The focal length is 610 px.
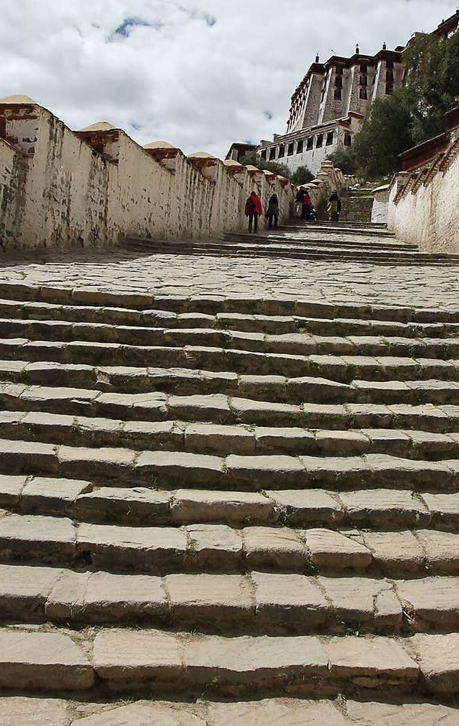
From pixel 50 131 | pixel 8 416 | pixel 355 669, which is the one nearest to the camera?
pixel 355 669

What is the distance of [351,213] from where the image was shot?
3113 centimetres

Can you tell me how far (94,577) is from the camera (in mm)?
2817

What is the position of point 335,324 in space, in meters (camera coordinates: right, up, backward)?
(0.91, 0.34, -5.20)

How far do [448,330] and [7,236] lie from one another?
18.6 feet

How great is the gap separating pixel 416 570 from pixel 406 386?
1.69 m

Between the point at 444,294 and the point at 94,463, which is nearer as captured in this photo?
the point at 94,463

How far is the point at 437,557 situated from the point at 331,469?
28.6 inches

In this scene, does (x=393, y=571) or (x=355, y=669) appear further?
(x=393, y=571)

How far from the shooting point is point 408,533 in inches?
127

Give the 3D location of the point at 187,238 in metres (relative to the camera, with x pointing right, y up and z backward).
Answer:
(-0.99, 2.95, -14.27)

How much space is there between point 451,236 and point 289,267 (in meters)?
4.47

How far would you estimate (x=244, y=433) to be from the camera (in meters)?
3.77

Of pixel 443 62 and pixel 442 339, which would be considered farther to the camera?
pixel 443 62

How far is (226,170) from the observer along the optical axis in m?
17.0

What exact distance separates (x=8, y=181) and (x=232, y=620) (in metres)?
6.78

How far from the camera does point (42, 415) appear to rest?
378 centimetres

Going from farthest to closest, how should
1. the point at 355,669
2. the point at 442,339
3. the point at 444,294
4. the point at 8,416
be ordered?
the point at 444,294, the point at 442,339, the point at 8,416, the point at 355,669

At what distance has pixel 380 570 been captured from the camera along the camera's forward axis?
9.95 ft

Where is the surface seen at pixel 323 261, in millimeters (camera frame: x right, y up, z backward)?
(1773, 1923, -11438)

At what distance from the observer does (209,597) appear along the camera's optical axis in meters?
2.73

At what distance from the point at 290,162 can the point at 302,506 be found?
222ft

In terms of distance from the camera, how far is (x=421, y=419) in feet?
13.5
